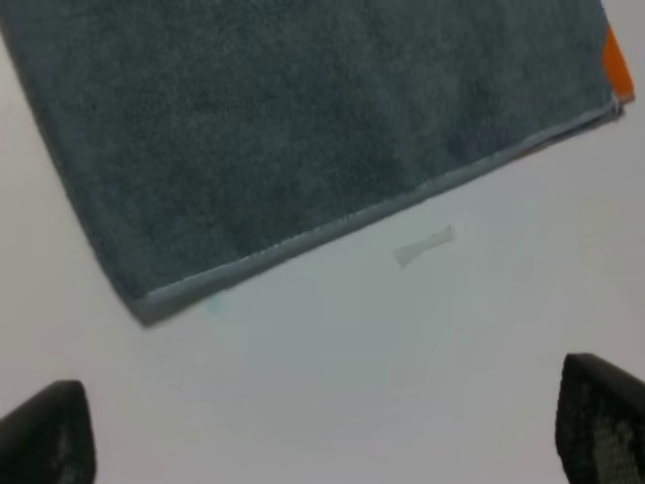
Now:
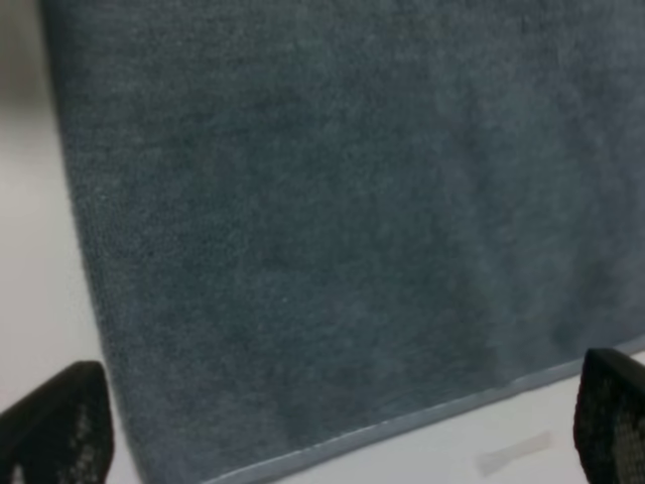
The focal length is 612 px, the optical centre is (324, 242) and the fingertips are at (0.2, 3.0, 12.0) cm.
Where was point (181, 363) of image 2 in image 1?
[136, 196]
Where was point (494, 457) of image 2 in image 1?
[408, 249]
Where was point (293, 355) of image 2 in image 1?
[231, 181]
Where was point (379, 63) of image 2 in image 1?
out of view
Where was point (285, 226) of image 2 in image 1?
[207, 74]
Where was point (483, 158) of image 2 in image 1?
[371, 1]
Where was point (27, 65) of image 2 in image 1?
out of view
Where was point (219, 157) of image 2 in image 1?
[138, 19]
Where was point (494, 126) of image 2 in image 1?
out of view
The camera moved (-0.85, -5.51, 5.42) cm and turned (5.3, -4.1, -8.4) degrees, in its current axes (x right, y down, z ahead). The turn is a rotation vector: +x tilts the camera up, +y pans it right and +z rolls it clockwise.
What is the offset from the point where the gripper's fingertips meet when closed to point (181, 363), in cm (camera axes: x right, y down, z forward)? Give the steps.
In image 1: (136, 196)
Lens distortion: small
Corrected for the turn = (136, 196) rotated by (-5.3, 4.1, 8.4) degrees = (188, 230)
Parallax in y = 230 − 363 = -133 px
Pixels from centre = 230 − 242 = -12 px
Depth = (focal length × move down − pixels from centre × move ahead) / parallax = (612 × (-5.51) − (-12) × 5.42) / (-133) = (-3372.12 − (-65.04)) / (-133) = -3307.08 / (-133) = 24.9 cm
Right of the camera = (x − centre x) × depth / focal length = (181 − 324) × 24.9 / 612 = -5.8 cm
Down from the camera = (y − centre y) × depth / focal length = (363 − 242) × 24.9 / 612 = 4.9 cm
From the fingertips = (right, down, depth) − fingertips = (-5.8, 4.9, 24.9) − (0.2, 3.0, 12.0) = (-6.0, 1.9, 12.9) cm
If I closed now, would that point be between the fingertips? no
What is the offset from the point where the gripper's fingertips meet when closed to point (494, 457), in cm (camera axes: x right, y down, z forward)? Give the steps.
In image 1: (408, 249)
Lens distortion: small
Corrected for the turn = (408, 249) rotated by (-5.3, 4.1, 8.4) degrees = (448, 322)
Parallax in y = 322 − 457 = -135 px
Pixels from centre = 322 − 242 = 80 px
Depth = (focal length × move down − pixels from centre × move ahead) / parallax = (612 × (-5.51) − 80 × 5.42) / (-135) = (-3372.12 − 433.6) / (-135) = -3805.72 / (-135) = 28.2 cm
Right of the camera ≈ 7.7 cm
Down from the camera ≈ 9.7 cm
From the fingertips = (right, down, depth) − fingertips = (7.7, 9.7, 28.2) − (0.2, 3.0, 12.0) = (7.5, 6.7, 16.2) cm
If I closed now, would that point be between the fingertips? no
